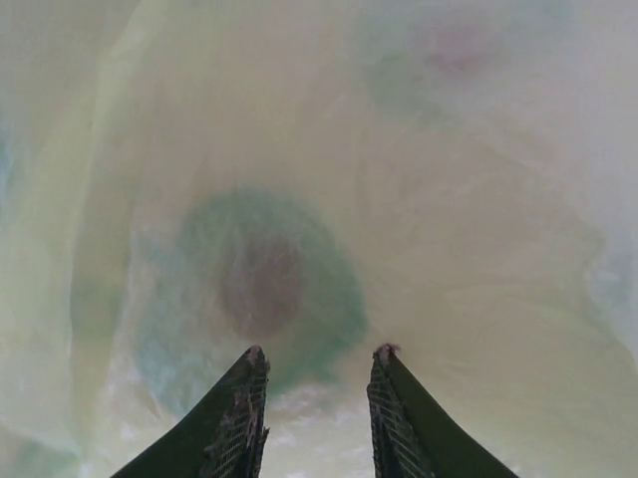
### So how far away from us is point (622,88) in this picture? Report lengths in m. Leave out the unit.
0.099

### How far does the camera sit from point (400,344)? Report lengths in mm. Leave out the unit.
120

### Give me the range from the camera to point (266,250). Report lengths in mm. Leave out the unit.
126

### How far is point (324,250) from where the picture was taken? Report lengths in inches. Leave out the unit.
4.8

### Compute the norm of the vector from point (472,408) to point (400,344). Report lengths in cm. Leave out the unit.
2.9

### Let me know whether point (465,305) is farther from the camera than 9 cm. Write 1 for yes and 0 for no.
1

